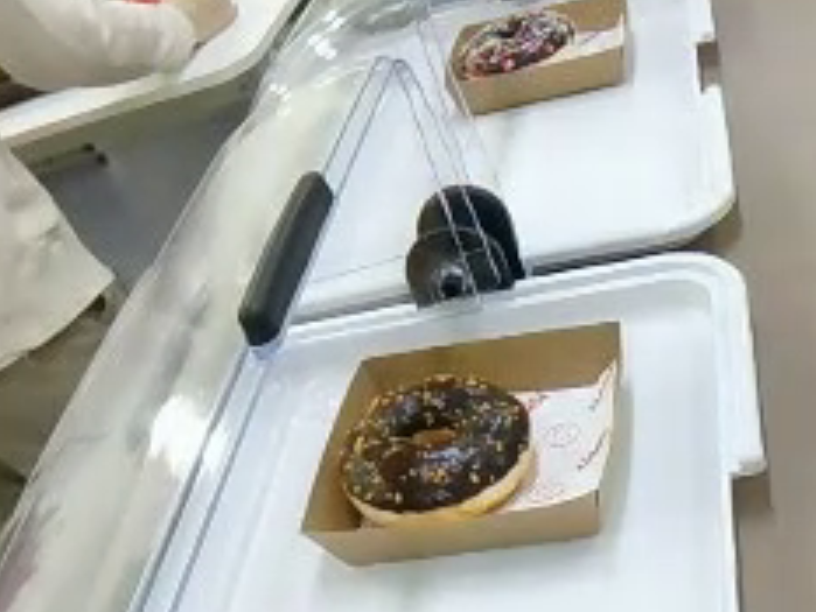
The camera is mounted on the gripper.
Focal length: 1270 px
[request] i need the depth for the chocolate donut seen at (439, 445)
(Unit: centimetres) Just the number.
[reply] 59.2
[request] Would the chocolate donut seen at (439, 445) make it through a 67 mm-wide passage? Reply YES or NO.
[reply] NO
